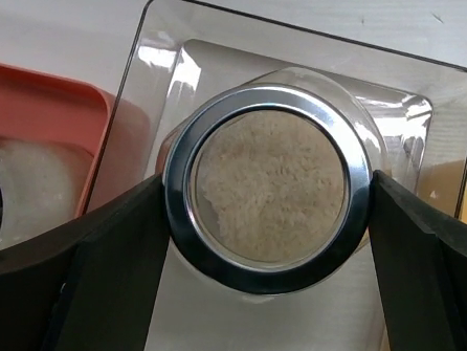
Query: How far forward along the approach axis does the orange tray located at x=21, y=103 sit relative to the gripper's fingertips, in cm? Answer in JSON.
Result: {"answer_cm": 8.6}
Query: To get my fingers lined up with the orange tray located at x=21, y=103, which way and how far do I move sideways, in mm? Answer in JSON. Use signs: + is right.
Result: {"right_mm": -150}
